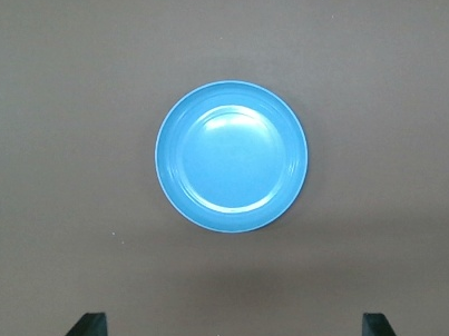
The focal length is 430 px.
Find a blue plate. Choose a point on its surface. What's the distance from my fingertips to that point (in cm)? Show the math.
Where the fingertips would meet: at (235, 322), depth ≈ 16.4 cm
Blue plate: at (231, 157), depth ≈ 57.7 cm
Forward = object depth - fingertip depth = 57.7 - 16.4 = 41.3 cm
Right of the fingertips ≈ -3.2 cm
Down from the fingertips ≈ -6.5 cm
Distance = sqrt(forward^2 + right^2 + down^2) = sqrt(41.3^2 + (-3.2)^2 + (-6.5)^2) = 41.9 cm
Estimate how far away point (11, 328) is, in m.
0.605
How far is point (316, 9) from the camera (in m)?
0.569
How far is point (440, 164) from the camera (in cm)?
57.7
